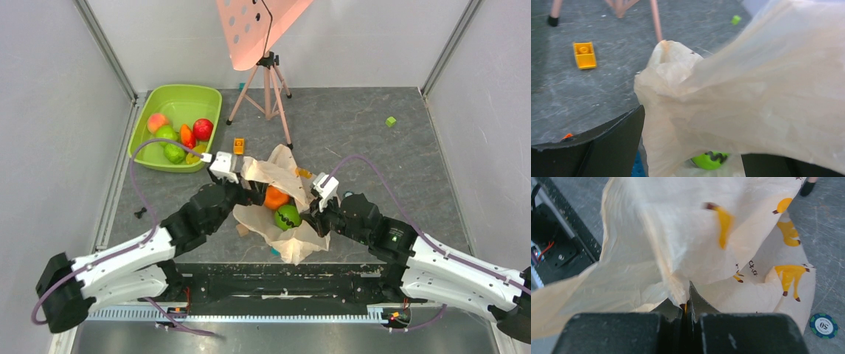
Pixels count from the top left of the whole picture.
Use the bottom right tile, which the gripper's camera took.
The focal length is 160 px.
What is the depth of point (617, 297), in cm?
23.3
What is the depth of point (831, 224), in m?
0.311
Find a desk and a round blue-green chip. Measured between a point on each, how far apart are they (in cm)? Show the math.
Desk: at (827, 250), depth ≈ 29.9 cm
Round blue-green chip: at (823, 326), depth ≈ 26.3 cm
Gap across the image ≈ 13.4 cm
Depth gap = 29.9 - 26.3 = 3.6 cm
Total distance = √(gap across the image² + depth gap²) = √(13.4² + 3.6²) = 13.9 cm
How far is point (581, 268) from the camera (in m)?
0.355
